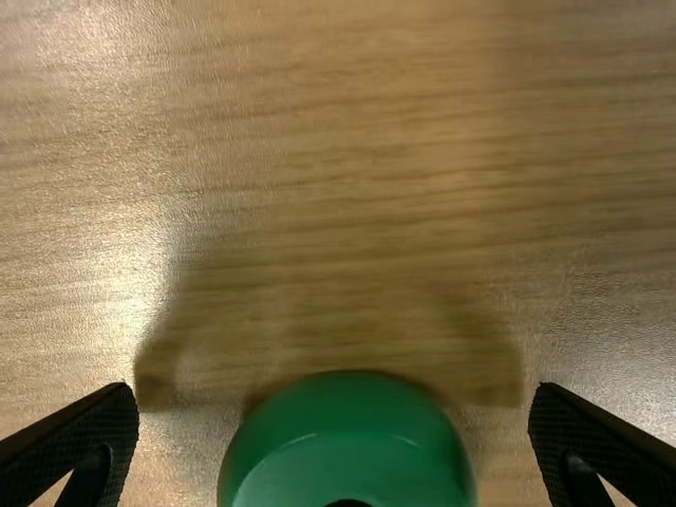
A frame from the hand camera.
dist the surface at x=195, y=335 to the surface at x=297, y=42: 7 cm
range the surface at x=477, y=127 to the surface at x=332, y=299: 5 cm
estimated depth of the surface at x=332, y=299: 9 cm
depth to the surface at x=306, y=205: 9 cm
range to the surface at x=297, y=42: 8 cm
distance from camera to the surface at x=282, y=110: 8 cm
